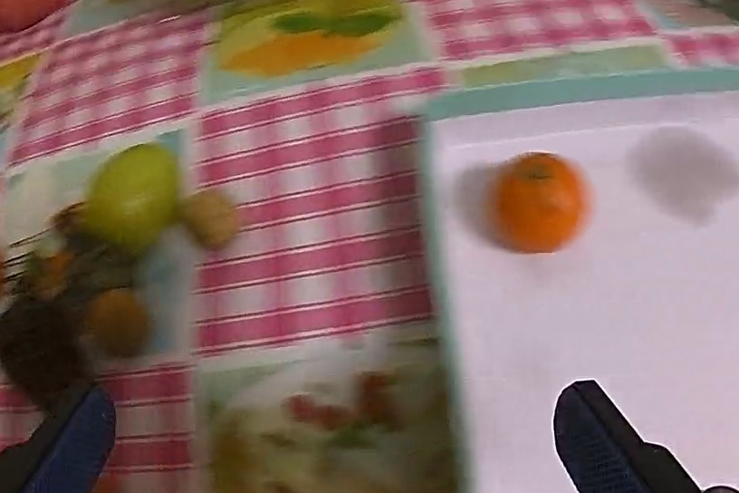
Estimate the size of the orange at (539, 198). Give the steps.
Physical span ≈ 3.4 cm
Edge pixels: (539, 152), (539, 252)
Span in pixels = 252 − 152 = 100 px
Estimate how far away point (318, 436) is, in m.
0.177
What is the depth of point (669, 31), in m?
0.238
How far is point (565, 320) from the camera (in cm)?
17.8
